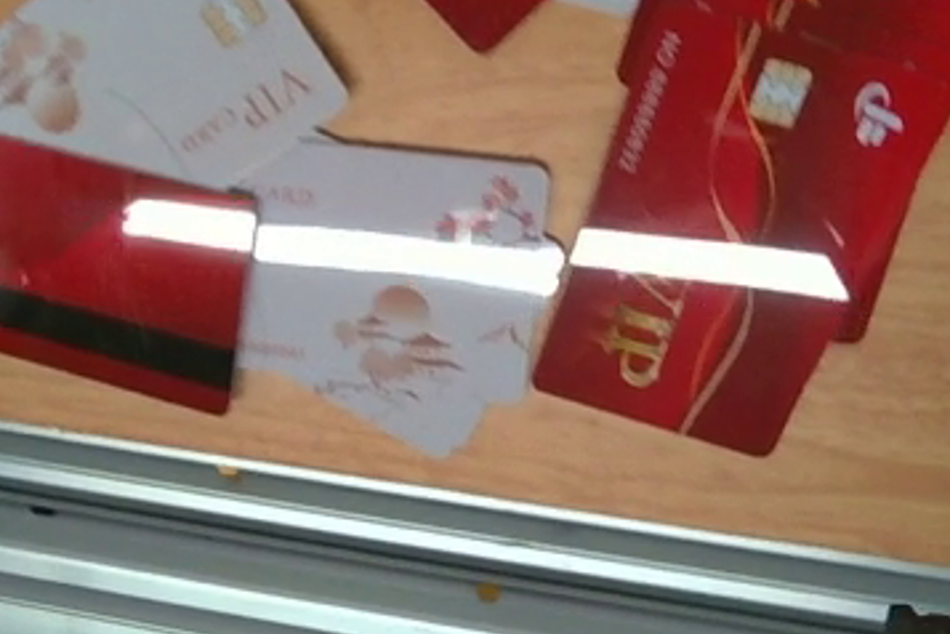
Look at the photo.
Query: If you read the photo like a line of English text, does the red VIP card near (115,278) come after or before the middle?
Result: before
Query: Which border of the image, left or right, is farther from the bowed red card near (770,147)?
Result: left
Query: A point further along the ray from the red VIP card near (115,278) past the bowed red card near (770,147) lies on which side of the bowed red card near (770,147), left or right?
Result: right
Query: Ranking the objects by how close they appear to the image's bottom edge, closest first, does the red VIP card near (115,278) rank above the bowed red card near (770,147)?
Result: yes
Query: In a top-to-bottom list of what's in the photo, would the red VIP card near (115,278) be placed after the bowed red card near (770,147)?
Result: yes
